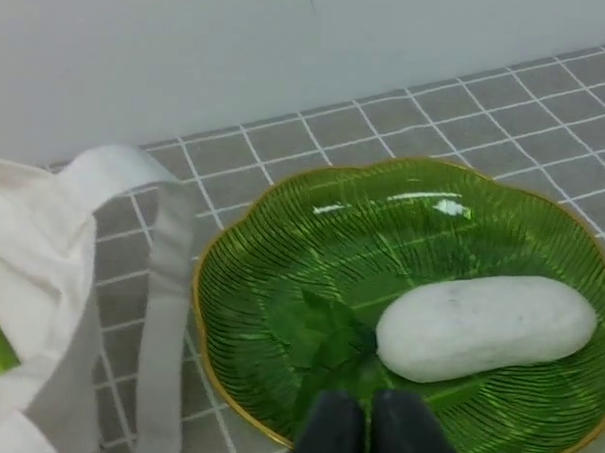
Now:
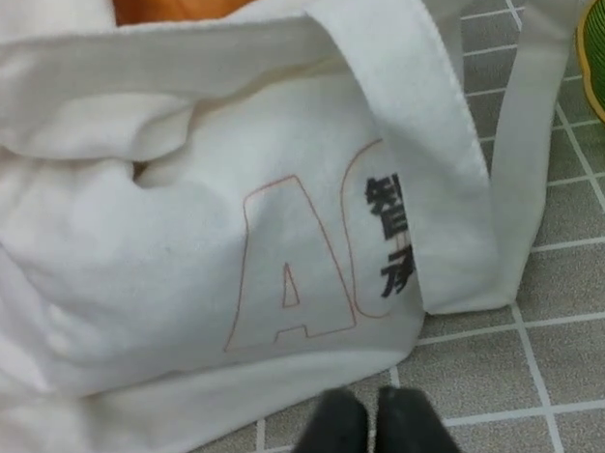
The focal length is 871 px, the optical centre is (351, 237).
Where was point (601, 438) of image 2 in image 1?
out of view
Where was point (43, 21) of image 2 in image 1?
out of view
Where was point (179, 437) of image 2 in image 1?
out of view
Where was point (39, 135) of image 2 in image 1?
out of view
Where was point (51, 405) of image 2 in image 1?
out of view
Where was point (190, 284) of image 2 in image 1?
out of view
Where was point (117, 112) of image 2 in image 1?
out of view
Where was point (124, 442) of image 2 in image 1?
out of view
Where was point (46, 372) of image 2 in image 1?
out of view
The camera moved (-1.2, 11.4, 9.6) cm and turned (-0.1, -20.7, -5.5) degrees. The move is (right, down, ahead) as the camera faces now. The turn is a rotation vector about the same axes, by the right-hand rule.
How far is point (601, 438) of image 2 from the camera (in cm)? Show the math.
Match in image 1: out of view, so can't triangulate
Depth by eye ~ 27.2 cm
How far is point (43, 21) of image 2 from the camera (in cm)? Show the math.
Match in image 1: out of view, so can't triangulate
Depth by eye ~ 21.2 cm
